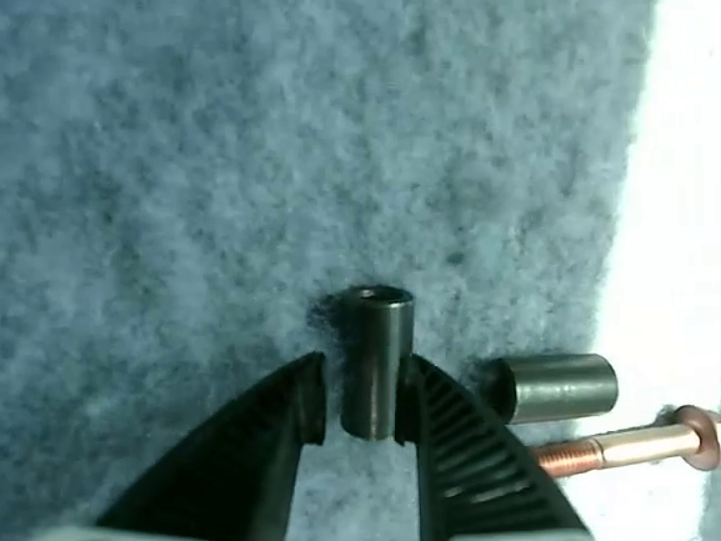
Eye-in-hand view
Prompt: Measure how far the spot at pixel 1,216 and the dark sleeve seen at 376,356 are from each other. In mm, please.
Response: roughly 81 millimeters

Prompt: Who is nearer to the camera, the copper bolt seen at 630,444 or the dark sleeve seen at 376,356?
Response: the dark sleeve

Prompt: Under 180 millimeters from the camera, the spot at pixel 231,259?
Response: yes

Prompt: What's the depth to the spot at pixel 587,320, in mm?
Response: roughly 164 millimeters

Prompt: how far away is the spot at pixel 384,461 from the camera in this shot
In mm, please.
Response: roughly 151 millimeters

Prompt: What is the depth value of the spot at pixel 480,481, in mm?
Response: roughly 88 millimeters

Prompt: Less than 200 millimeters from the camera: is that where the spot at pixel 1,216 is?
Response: yes

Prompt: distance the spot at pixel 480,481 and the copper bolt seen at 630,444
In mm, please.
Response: roughly 103 millimeters

